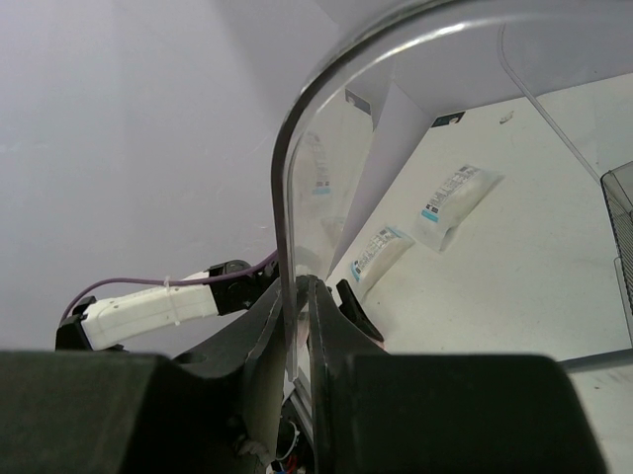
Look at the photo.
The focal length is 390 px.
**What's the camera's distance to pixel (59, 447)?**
Approximately 3.0 centimetres.

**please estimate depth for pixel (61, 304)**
Approximately 80.5 centimetres.

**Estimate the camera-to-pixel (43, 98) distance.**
Approximately 73.4 centimetres.

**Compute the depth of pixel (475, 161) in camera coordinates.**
Approximately 75.2 centimetres.

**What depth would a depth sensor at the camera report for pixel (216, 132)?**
Approximately 85.2 centimetres.

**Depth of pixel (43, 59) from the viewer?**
Approximately 72.3 centimetres.

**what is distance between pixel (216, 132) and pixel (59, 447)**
Approximately 88.5 centimetres.

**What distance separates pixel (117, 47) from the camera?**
Approximately 76.2 centimetres.

